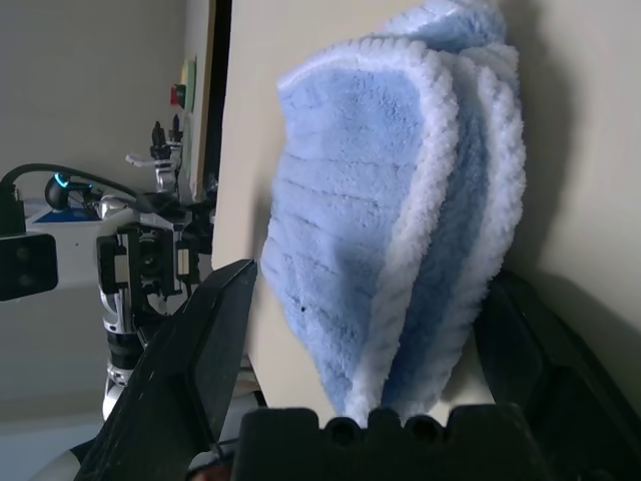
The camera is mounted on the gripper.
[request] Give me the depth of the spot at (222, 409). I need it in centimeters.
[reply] around 9.2 cm
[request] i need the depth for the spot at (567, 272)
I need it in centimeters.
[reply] around 10.2 cm
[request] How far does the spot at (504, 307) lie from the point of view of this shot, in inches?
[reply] around 3.8 in
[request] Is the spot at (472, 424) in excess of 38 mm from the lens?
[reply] yes
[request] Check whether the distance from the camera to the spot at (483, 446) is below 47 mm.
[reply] no
